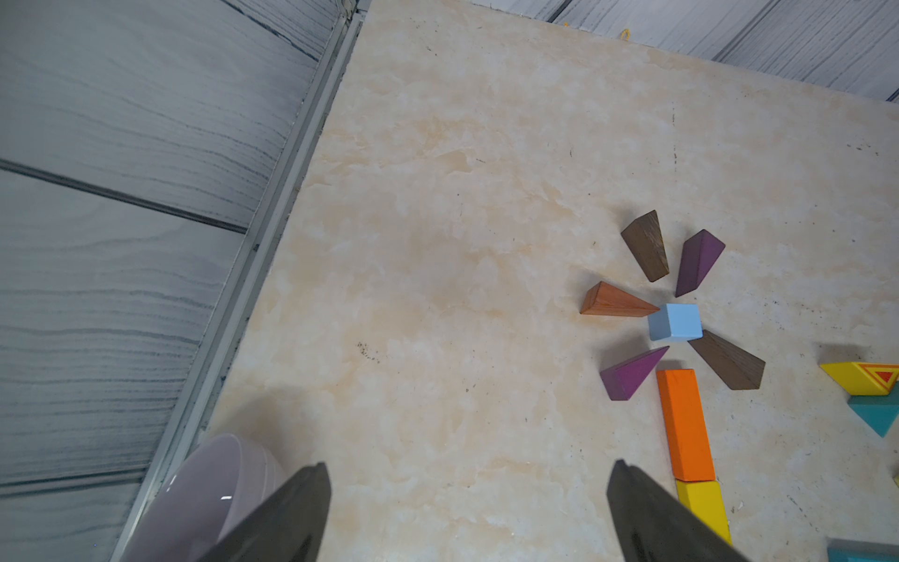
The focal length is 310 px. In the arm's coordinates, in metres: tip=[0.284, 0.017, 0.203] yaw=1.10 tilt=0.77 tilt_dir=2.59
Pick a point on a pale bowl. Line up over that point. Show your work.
Pale bowl: pixel (209, 485)
Where the gripper would land: (445, 427)
Offset right in the image ≈ -0.184 m
Offset up in the image ≈ -0.036 m
Image right, in the arm's axes = (cos(yaw), sin(yaw)) = (cos(1.10), sin(1.10)) = (0.454, 0.891)
Image up, in the arm's axes = (-sin(yaw), cos(yaw)) = (-0.891, 0.454)
Move = offset right × image right + offset up × image up = -0.184 × (0.454, 0.891) + (-0.036) × (-0.891, 0.454) = (-0.051, -0.180) m
Goal = tip + move = (0.284, 0.017) + (-0.051, -0.180) = (0.233, -0.163) m
Length of the move = √((-0.051)² + (-0.180)²) = 0.187 m
Lined up before the move (within 0.02 m)? 0.187 ≥ 0.02, so no
